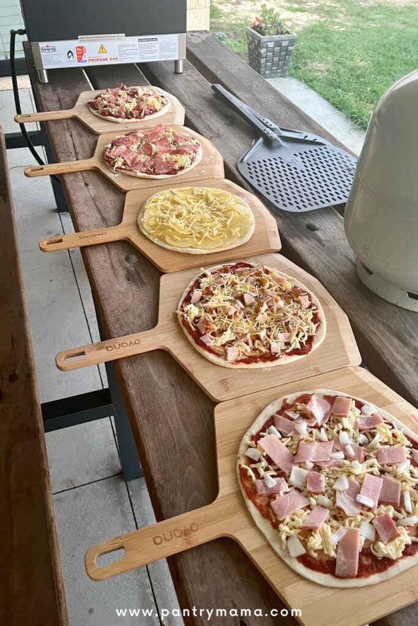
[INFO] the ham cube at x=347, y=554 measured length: 0.07m
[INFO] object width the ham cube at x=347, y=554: 0.03m
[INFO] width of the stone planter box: 0.24m
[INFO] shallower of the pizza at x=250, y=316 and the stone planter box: the pizza
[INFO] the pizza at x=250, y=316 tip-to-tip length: 0.27m
